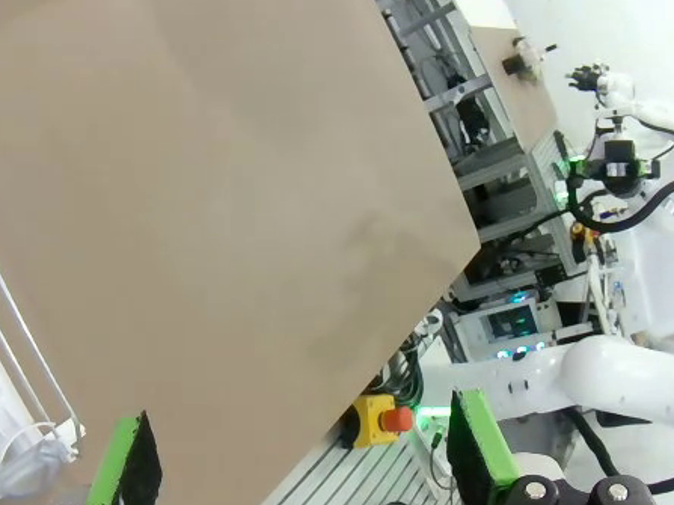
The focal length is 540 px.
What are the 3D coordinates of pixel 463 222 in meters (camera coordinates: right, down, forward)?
(0.246, -0.059, 1.037)

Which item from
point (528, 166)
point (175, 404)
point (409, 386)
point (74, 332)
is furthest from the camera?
point (528, 166)

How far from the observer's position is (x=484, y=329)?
9.392 ft

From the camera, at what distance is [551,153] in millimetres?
3076

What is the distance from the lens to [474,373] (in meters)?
0.936

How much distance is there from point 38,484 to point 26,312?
12.8 centimetres

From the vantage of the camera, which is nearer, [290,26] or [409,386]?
[290,26]

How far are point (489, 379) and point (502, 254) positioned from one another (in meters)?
1.964

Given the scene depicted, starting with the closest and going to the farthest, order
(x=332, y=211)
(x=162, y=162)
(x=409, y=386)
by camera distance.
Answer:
1. (x=162, y=162)
2. (x=332, y=211)
3. (x=409, y=386)

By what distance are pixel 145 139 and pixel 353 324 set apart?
0.337 metres

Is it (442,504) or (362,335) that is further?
(442,504)

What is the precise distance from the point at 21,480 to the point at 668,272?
2.981m

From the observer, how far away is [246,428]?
19.45 inches

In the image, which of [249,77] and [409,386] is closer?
[249,77]

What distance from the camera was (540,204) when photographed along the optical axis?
2496mm

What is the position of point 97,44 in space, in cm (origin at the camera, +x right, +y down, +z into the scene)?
(-22.9, -20.5, 46.7)

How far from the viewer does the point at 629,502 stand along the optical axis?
3.70 inches

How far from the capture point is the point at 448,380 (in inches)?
37.57

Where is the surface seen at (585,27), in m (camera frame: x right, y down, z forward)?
(1.832, -1.624, 3.467)

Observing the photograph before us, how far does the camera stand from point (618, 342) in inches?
30.66

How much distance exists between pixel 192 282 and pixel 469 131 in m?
3.401

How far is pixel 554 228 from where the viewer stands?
2533mm

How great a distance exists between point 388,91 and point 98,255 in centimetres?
66.4
